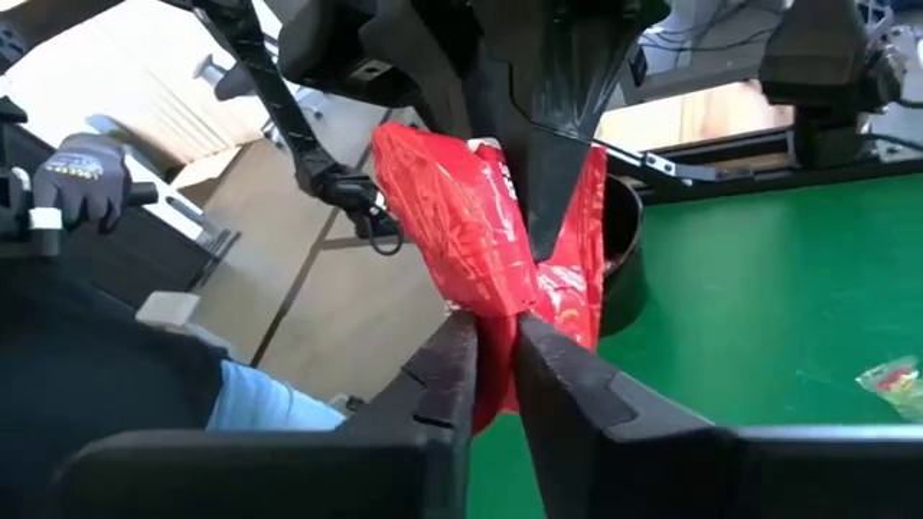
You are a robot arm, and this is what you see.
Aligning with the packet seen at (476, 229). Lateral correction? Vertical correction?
You'd go 0.7 centimetres to the left and 2.6 centimetres up.
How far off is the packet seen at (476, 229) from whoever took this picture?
About 9.8 centimetres from the camera.
